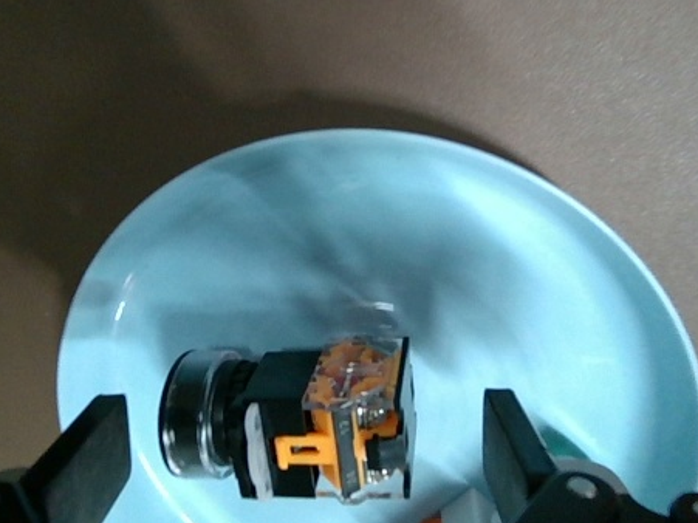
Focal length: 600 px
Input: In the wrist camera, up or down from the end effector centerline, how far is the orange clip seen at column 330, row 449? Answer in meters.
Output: down by 0.002
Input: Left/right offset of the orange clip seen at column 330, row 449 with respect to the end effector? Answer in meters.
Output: right by 0.006
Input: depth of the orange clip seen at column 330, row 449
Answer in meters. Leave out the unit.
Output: 0.145
